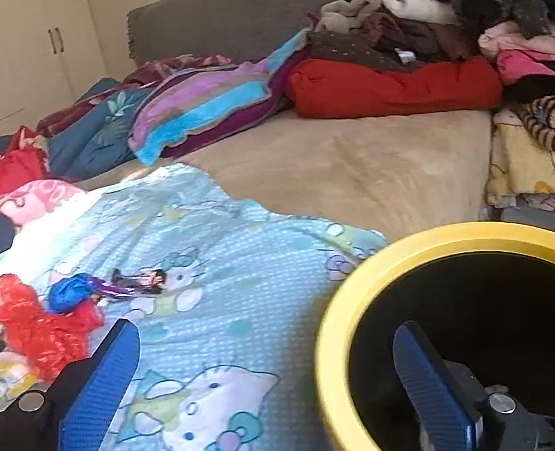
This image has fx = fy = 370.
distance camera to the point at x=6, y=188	28.5 inches
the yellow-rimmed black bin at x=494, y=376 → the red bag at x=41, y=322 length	18.2 inches
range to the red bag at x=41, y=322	10.8 inches
